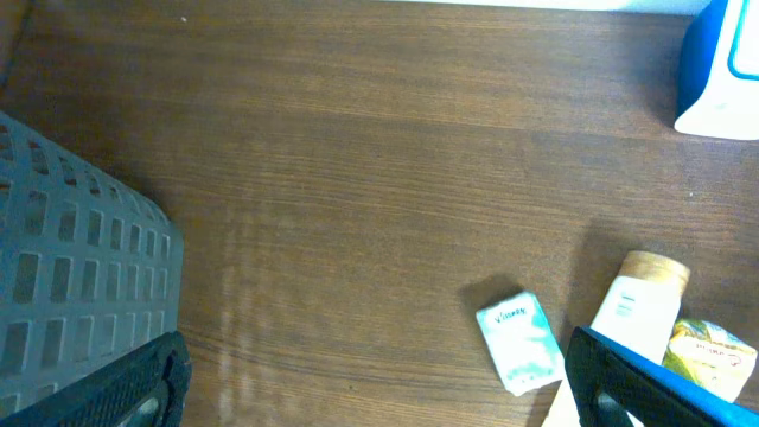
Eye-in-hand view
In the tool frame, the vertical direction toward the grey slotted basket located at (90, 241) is down.
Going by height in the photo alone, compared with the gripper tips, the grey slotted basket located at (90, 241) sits higher.
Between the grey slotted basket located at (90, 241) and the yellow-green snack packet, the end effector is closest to the grey slotted basket.
